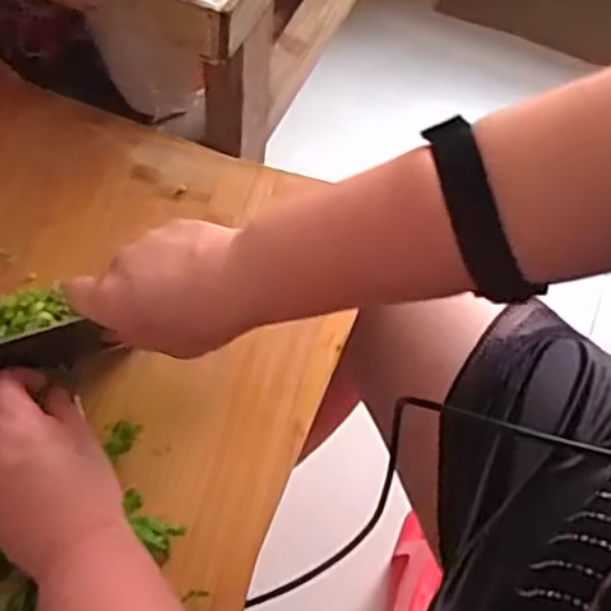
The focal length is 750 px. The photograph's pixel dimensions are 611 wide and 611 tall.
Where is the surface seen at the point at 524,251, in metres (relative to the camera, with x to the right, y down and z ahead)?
(0.099, -0.025, 0.348)

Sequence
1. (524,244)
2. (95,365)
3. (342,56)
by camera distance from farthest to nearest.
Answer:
(342,56), (95,365), (524,244)

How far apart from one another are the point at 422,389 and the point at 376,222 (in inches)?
10.09

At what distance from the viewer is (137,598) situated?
352mm

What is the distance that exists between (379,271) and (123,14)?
23.5 centimetres

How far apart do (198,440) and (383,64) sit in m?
1.129

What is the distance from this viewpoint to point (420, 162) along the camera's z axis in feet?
1.159

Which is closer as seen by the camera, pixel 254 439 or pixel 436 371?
pixel 254 439

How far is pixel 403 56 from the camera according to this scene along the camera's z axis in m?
1.434

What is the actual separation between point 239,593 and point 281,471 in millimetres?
81

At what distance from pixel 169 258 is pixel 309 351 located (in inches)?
6.08

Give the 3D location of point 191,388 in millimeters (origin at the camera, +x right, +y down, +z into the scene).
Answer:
(-76, 55, 497)

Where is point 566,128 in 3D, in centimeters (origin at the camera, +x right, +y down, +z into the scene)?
(10.7, -7.3, 31.2)

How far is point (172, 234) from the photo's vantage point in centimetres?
41.5

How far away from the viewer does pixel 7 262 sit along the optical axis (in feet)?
1.706

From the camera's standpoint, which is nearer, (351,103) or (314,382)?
(314,382)

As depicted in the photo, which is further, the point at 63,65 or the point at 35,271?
the point at 63,65

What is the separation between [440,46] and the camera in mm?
1453

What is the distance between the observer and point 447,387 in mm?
558

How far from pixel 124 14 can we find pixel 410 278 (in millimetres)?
246

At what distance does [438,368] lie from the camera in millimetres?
568

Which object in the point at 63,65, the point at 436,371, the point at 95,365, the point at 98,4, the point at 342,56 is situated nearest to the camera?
the point at 98,4

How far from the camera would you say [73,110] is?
583 millimetres
